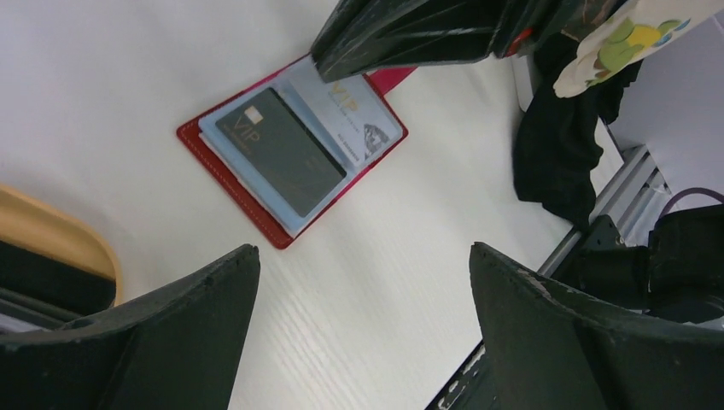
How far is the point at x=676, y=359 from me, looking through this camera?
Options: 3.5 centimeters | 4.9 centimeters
4.9 centimeters

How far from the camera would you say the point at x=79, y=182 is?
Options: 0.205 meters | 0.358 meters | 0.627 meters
0.205 meters

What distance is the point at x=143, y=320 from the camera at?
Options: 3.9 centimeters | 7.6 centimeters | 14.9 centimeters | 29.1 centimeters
7.6 centimeters

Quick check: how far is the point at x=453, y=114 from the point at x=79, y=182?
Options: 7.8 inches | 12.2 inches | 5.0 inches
12.2 inches

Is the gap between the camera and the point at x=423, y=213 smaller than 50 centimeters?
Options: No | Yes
Yes

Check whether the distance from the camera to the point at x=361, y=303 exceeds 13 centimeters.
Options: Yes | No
Yes

